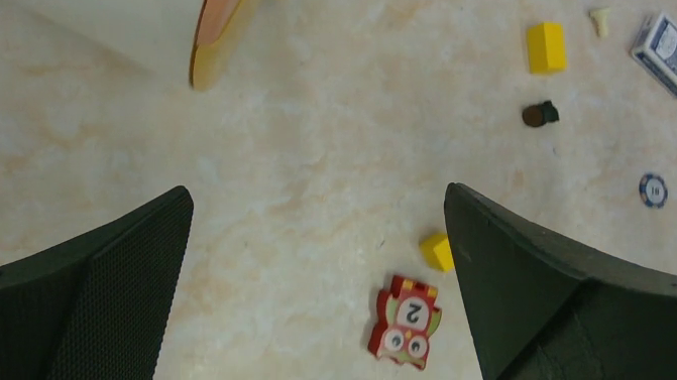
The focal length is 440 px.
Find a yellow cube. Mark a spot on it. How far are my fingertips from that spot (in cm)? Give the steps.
Where the fingertips would meet: pixel (317, 194), depth ~ 14.9 cm
Yellow cube: pixel (547, 47), depth ~ 44.7 cm
Forward = object depth - fingertip depth = 44.7 - 14.9 = 29.8 cm
Right of the fingertips ~ 23.7 cm
Down from the fingertips ~ -11.3 cm
Distance = sqrt(forward**2 + right**2 + down**2) = sqrt(29.8**2 + 23.7**2 + (-11.3)**2) = 39.7 cm
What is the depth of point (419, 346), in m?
0.370
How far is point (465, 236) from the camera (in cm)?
12.7
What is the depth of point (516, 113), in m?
0.455
